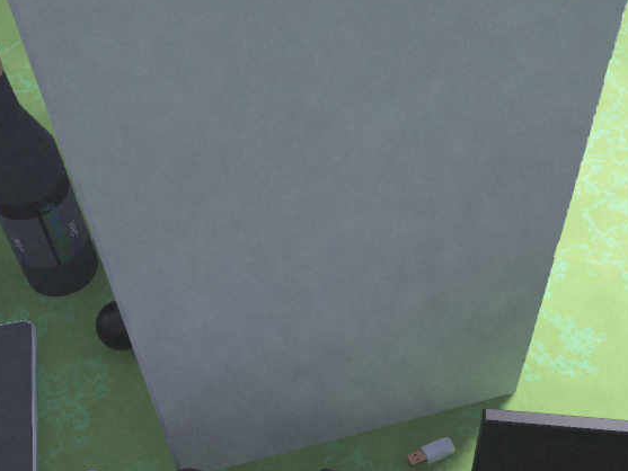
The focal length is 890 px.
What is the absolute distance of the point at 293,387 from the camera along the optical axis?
22.63 inches

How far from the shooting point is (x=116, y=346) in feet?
2.234

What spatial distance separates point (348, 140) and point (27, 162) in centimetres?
30.5

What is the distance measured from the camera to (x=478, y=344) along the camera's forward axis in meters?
0.595

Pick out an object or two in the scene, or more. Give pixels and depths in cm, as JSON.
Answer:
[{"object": "bottle", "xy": [23, 176], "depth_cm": 63.1}, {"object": "plug", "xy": [431, 452], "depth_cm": 62.6}]

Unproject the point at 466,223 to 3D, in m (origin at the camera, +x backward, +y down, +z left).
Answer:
(-0.488, -0.007, -0.084)

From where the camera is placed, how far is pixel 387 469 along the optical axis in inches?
24.85

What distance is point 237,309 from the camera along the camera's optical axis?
1.621ft

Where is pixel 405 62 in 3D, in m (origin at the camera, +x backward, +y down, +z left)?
(-0.387, -0.076, -0.040)

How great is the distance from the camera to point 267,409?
1.930ft

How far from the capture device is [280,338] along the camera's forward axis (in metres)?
0.528

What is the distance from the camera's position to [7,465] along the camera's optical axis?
0.635 metres

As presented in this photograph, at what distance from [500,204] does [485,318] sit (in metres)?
0.114

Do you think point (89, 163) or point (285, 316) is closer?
point (89, 163)

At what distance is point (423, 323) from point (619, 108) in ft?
1.369

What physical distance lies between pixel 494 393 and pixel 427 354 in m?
0.100
